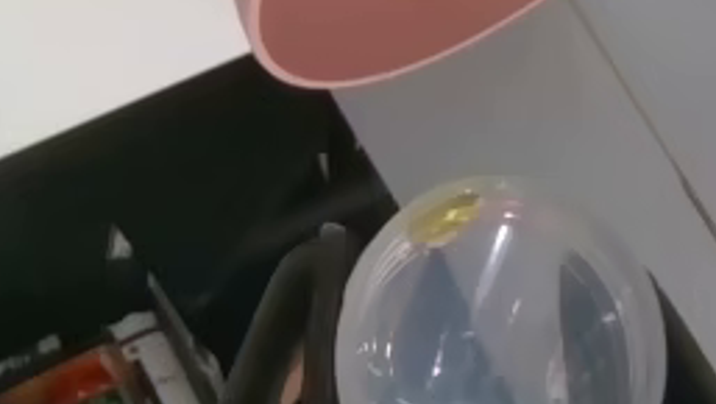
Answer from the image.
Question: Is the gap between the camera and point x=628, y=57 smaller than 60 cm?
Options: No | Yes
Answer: Yes

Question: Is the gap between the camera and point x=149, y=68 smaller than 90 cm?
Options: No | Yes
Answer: Yes

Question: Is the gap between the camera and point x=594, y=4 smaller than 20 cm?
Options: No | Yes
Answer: No

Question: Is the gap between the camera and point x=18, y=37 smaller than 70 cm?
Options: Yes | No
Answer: Yes

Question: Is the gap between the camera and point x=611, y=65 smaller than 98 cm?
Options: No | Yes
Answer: Yes

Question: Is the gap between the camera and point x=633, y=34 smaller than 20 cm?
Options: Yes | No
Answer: No

